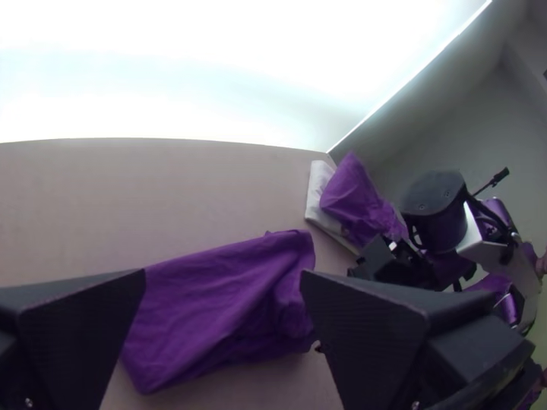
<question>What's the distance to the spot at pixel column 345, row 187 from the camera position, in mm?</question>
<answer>609 millimetres.</answer>
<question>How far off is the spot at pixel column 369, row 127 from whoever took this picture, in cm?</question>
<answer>120 centimetres.</answer>
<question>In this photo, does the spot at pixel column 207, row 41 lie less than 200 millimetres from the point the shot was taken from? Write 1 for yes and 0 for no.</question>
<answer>0</answer>
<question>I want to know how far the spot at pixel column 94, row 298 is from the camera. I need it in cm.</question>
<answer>6 centimetres.</answer>
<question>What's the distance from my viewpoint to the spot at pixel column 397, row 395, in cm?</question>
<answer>5 centimetres.</answer>
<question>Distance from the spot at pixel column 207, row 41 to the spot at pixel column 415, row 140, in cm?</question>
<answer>176 centimetres.</answer>
